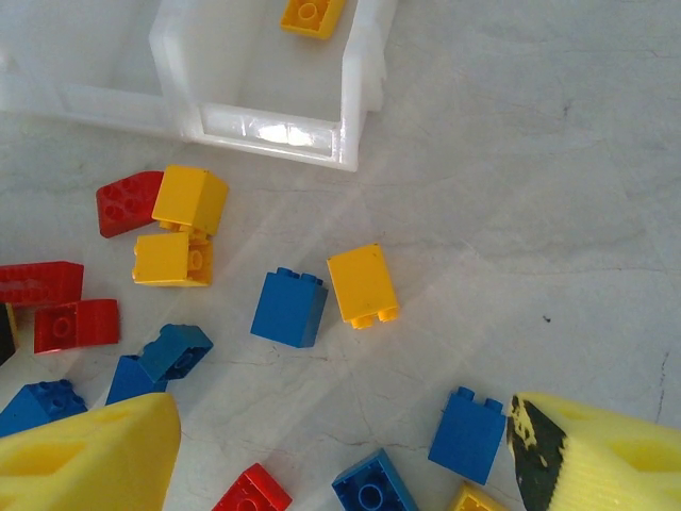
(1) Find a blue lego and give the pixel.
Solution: [468, 426]
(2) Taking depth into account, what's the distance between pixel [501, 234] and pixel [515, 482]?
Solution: 14.1 cm
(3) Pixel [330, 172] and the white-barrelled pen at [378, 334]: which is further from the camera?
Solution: white-barrelled pen not found
